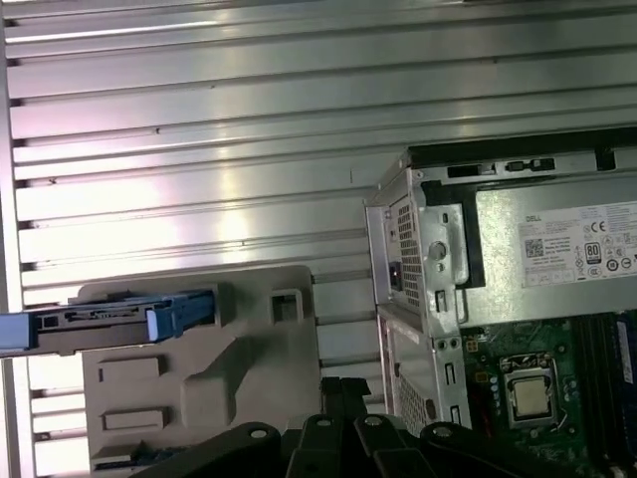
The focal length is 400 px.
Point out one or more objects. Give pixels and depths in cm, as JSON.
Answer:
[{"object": "disk", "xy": [109, 320], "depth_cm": 22.0}, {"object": "holder", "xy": [220, 378], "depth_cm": 22.9}]

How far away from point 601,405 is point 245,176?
393mm

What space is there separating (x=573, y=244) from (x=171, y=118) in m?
0.353

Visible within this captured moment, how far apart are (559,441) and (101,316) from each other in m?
0.399

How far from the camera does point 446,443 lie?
10.2 centimetres

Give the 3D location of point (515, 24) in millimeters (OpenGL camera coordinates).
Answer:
(199, 222, -392)

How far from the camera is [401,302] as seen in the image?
32.7 cm

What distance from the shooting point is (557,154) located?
0.215 meters

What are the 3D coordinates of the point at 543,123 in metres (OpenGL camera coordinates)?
(0.226, 0.120, -0.388)

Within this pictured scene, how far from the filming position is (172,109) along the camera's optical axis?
385 millimetres

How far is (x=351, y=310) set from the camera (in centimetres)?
37.7

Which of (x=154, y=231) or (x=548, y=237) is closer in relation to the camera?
(x=548, y=237)

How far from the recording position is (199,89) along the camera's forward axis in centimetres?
38.6

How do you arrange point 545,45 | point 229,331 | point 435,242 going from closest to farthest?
point 435,242
point 229,331
point 545,45

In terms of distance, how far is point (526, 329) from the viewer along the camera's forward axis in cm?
36.4

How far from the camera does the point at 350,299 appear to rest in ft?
1.237

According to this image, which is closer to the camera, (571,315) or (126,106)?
(571,315)

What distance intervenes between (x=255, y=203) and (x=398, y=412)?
22.3cm
